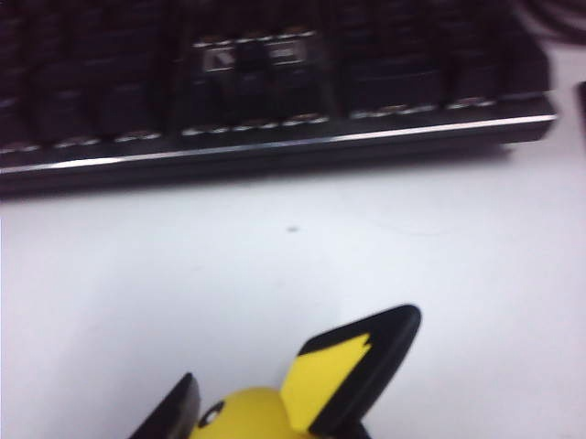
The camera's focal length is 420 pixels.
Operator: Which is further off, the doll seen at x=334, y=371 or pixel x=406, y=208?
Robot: pixel x=406, y=208
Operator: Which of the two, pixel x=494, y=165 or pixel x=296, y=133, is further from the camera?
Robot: pixel x=494, y=165
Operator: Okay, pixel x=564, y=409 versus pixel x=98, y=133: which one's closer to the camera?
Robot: pixel x=564, y=409
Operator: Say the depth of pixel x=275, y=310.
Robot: around 5.5 in
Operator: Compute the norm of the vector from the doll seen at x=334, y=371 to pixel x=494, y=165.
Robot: around 5.3 in
